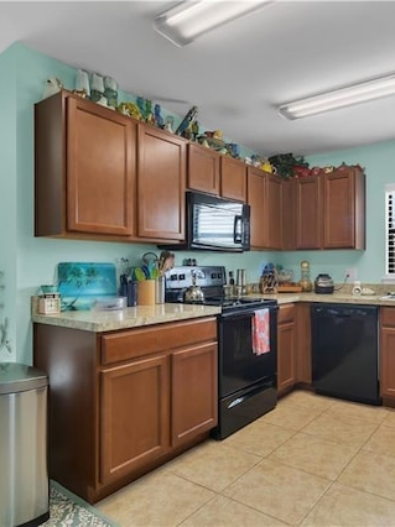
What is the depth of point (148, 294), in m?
2.786
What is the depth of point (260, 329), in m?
3.101
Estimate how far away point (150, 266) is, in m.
2.938
